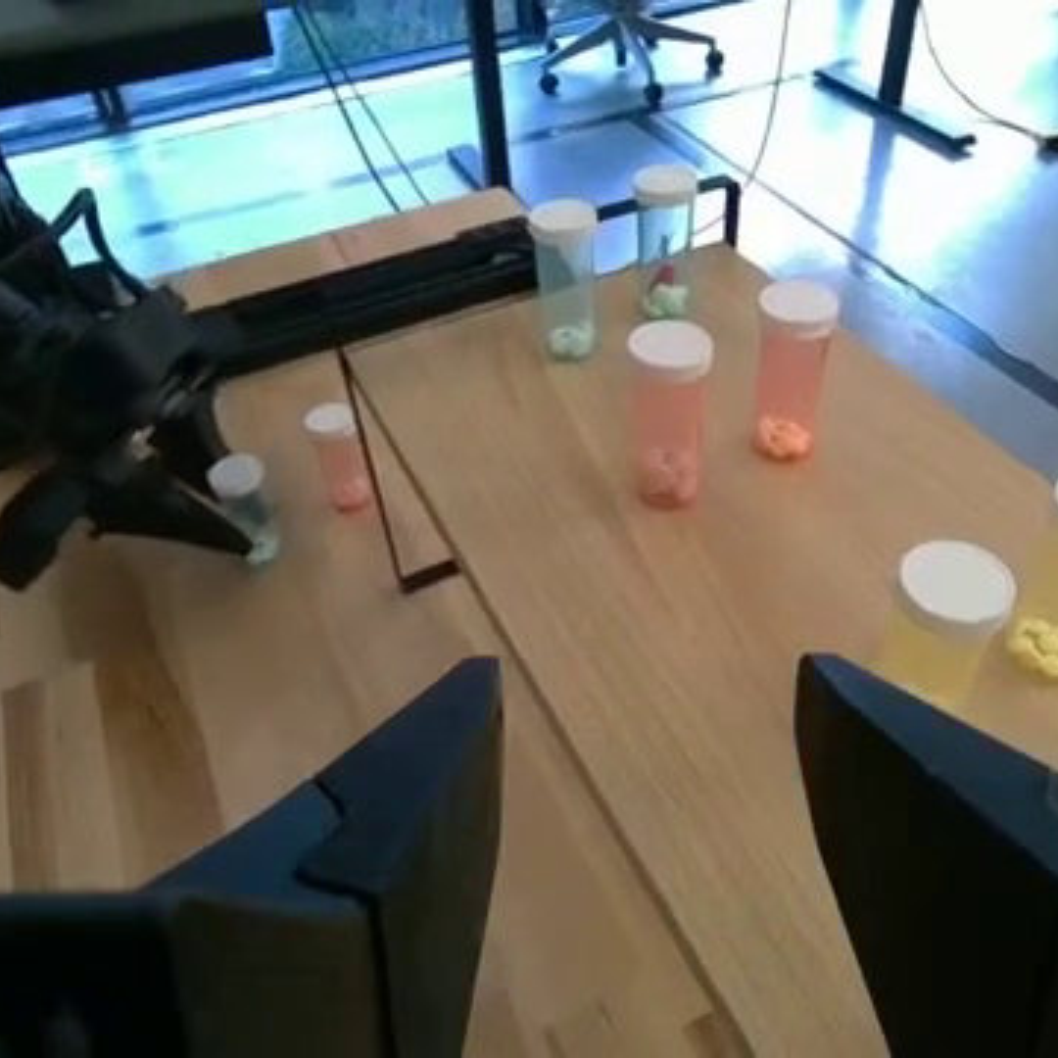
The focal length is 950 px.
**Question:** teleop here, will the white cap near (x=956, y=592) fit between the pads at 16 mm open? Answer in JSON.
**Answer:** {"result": false}

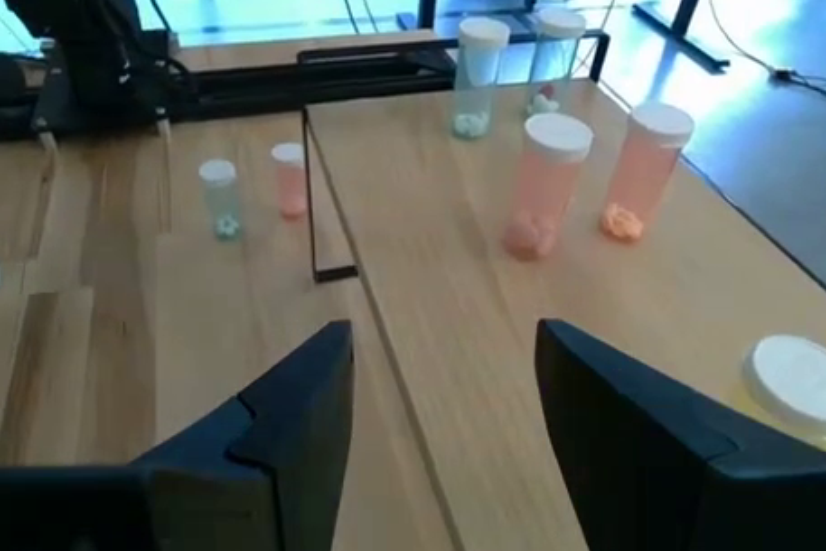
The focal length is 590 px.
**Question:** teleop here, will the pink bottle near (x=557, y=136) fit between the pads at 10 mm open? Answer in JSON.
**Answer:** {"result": false}

